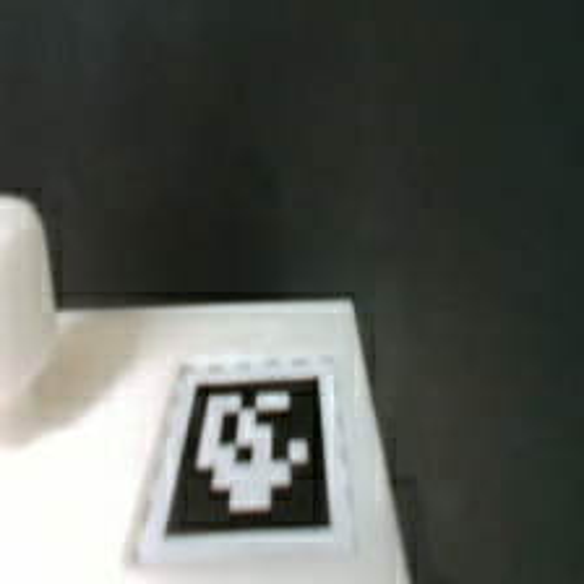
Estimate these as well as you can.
Tell me if pixel [50, 428] is farther away than pixel [58, 191]. Return a boolean.
False
Give the depth of pixel [269, 295] relative to the camera. No need to be exact. Write numbers in words.
One hundred forty-five millimetres.
Please give distance of pixel [269, 295] from pixel [168, 105]. No need to be exact. Write numbers in words.
Forty-eight millimetres.
